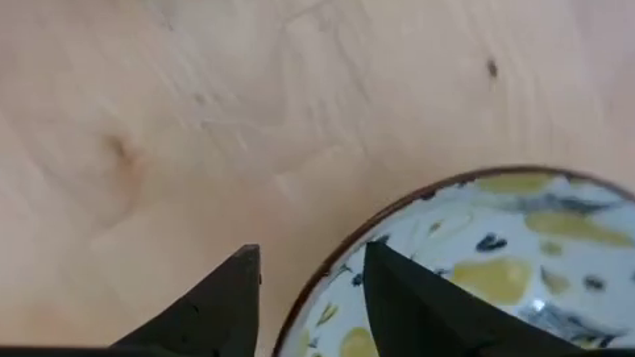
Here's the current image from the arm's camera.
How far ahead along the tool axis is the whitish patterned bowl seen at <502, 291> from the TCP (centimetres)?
Roughly 2.9 centimeters.
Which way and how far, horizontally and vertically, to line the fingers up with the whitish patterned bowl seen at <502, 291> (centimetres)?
7.1 centimeters to the right, 3.0 centimeters down.
